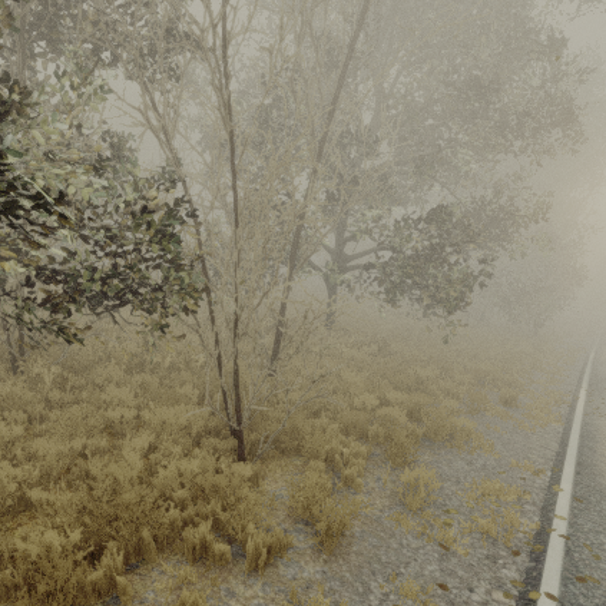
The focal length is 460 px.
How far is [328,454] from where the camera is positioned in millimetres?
7124

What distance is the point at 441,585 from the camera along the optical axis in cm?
460

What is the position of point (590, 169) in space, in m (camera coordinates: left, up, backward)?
(-17.24, 7.70, -28.97)

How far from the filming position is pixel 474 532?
19.1ft

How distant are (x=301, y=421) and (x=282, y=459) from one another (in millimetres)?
732

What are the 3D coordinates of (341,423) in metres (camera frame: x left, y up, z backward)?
(-0.73, -2.31, -8.44)

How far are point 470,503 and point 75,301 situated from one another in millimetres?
6484

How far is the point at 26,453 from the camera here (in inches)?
229

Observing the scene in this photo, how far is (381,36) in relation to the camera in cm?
1747

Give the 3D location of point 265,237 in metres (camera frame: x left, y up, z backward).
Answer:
(0.57, 0.94, -7.14)

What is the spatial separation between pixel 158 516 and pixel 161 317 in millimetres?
3669

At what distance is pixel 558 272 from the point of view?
28.1 meters

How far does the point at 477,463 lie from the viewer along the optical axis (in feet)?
26.8

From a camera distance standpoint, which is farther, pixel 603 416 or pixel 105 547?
pixel 603 416

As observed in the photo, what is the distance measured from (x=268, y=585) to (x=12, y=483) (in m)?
3.01

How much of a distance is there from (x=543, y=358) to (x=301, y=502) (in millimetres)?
20688

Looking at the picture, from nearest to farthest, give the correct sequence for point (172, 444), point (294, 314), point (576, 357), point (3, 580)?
1. point (3, 580)
2. point (172, 444)
3. point (294, 314)
4. point (576, 357)

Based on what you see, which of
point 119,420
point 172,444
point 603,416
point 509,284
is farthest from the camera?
point 509,284

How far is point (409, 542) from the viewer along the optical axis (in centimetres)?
534

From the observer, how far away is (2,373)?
27.1 feet

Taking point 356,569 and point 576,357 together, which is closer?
point 356,569

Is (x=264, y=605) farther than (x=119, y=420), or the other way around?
(x=119, y=420)

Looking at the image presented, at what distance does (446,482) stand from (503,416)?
469 cm
